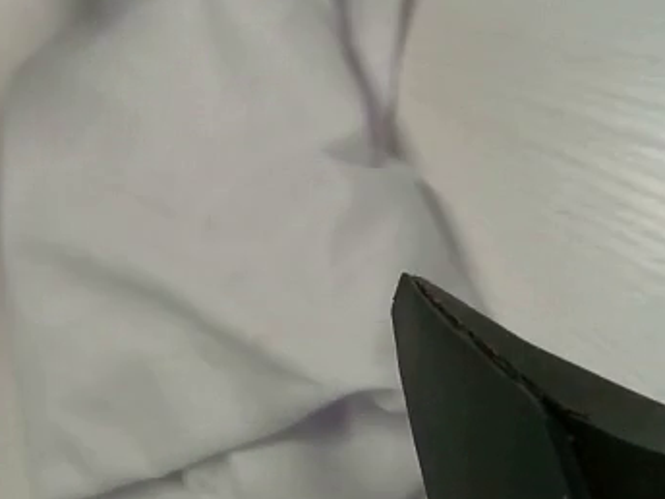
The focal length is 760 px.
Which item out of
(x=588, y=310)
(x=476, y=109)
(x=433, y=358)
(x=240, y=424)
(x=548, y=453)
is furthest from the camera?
(x=240, y=424)

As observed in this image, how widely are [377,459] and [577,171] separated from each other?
11.4 centimetres

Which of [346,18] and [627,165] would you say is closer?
[627,165]

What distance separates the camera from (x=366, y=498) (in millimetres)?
265

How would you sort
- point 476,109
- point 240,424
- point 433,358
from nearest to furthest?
point 433,358
point 476,109
point 240,424

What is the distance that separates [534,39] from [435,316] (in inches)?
6.31

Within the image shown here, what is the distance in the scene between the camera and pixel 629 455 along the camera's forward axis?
72 millimetres

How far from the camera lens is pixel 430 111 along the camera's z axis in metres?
0.277

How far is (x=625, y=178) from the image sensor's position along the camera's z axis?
0.769ft

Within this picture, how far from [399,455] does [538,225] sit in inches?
3.46

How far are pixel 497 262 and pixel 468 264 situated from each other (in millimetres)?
10

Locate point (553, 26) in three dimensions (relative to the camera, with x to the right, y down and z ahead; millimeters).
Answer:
(71, -73, 255)

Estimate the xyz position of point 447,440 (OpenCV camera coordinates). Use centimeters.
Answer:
(1.7, 2.9, 12.3)

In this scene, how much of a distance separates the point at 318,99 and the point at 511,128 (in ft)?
0.259

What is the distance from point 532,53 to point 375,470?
0.149 metres

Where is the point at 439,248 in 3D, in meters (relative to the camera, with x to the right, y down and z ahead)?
(0.035, -0.001, 0.265)

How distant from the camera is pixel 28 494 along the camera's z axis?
0.373 metres

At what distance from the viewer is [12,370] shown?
402 millimetres

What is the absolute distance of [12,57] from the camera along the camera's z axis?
0.465m

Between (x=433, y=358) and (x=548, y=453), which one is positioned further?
(x=433, y=358)

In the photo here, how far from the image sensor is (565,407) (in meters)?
0.090

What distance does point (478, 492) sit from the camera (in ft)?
0.360

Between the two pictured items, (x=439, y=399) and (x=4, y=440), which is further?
(x=4, y=440)
